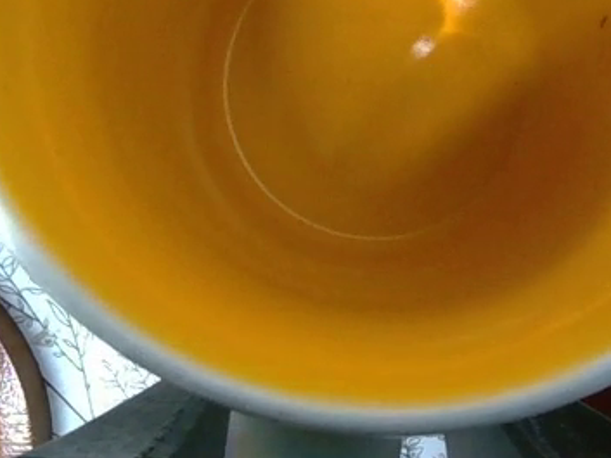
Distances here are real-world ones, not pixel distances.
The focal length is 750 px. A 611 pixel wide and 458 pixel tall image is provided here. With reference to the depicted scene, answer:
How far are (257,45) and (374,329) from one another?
7.7cm

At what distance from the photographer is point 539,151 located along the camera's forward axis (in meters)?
0.128

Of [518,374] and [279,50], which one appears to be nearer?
[518,374]

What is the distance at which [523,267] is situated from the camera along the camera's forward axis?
0.095 meters

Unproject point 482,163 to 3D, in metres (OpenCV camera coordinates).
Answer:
(0.034, -0.013, 0.143)

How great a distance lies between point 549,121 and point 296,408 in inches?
3.16

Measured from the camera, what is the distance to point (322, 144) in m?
0.147

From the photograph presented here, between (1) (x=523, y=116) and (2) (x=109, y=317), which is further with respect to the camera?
(1) (x=523, y=116)

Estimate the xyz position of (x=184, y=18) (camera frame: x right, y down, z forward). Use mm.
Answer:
(-20, -35, 126)

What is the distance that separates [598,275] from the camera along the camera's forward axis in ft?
0.259

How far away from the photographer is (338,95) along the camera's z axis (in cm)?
14.6

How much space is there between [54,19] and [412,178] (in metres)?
0.075

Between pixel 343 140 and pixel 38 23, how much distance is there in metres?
0.069

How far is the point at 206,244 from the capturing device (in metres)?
0.102

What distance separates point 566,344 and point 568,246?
2.5 cm

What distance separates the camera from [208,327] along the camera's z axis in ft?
0.251

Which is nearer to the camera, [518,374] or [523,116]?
[518,374]

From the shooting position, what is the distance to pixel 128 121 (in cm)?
10.7

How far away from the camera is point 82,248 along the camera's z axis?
0.076 meters

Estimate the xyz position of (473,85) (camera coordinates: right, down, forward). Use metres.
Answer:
(0.032, -0.027, 0.140)
